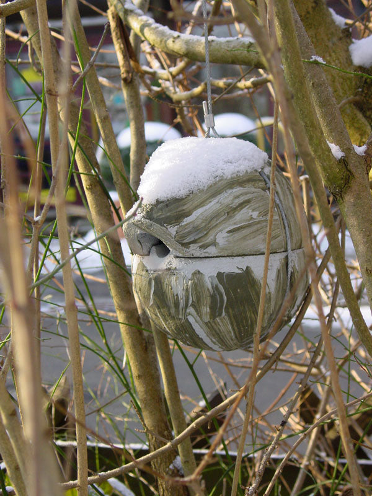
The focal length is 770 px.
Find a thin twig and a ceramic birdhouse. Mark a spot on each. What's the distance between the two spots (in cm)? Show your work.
Thin twig: pixel (92, 59), depth ≈ 70.2 cm
Ceramic birdhouse: pixel (213, 242), depth ≈ 67.6 cm
Difference across the image ≈ 19.9 cm
Depth difference = 70.2 - 67.6 = 2.6 cm
Total distance = sqrt(difference across the image^2 + depth difference^2) = sqrt(19.9^2 + 2.6^2) = 20.1 cm
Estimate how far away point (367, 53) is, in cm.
90.7
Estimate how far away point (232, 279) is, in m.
0.670
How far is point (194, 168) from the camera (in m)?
0.684
